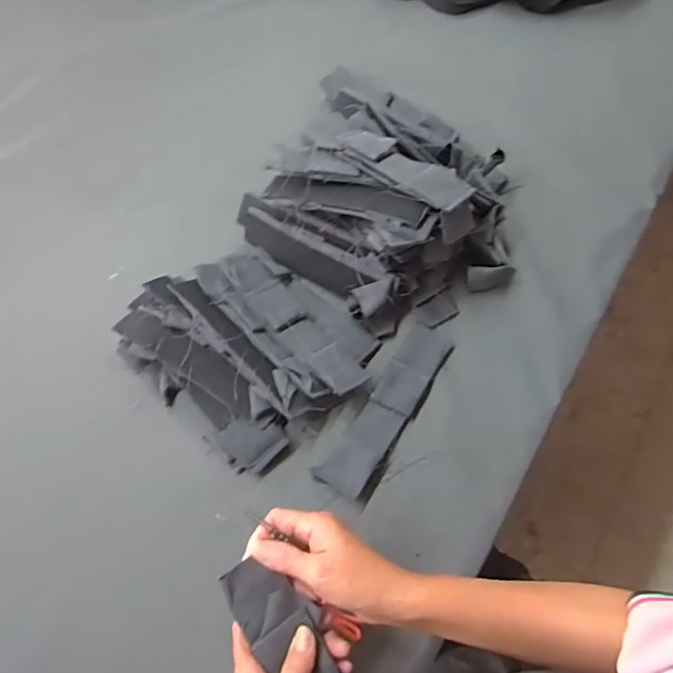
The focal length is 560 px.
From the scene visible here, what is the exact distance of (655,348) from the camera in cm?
153.1

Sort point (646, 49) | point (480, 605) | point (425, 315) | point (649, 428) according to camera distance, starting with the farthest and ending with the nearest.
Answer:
point (649, 428)
point (646, 49)
point (425, 315)
point (480, 605)

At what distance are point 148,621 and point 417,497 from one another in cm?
27.7

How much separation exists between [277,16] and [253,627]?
841mm

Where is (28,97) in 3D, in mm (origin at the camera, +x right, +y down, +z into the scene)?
(-436, -338, 789)

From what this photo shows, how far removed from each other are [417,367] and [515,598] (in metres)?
0.250

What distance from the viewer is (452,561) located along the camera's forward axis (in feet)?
1.707

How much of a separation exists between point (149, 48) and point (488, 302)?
24.80 inches

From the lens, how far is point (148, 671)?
1.641ft

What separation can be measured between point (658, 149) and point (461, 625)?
0.647 m

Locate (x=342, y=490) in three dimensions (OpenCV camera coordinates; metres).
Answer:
(0.005, 0.147, 0.529)

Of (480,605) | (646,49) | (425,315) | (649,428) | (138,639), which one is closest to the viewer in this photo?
(480,605)

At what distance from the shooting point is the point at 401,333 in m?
0.613

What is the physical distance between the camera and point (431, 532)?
0.535 meters

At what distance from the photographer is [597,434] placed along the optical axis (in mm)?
1431

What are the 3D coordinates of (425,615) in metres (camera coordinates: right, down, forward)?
(0.063, 0.198, 0.396)

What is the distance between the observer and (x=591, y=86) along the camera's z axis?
2.659ft

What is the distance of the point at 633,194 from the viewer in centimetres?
69.5

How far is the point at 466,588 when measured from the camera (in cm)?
39.9

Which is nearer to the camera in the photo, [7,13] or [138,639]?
[138,639]

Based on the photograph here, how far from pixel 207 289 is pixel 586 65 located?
65.5 centimetres

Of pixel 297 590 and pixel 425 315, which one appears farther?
pixel 425 315

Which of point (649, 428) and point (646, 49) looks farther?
point (649, 428)
